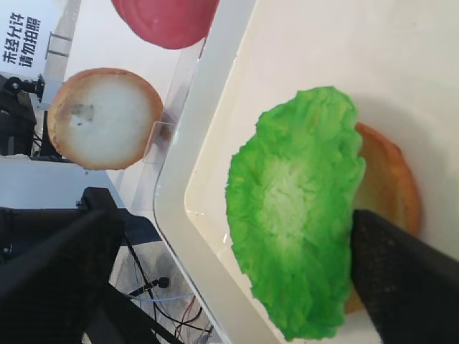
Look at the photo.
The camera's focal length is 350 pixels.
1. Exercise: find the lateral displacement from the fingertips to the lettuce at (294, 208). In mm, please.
right by 24 mm
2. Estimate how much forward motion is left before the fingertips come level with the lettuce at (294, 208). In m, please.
about 0.008 m
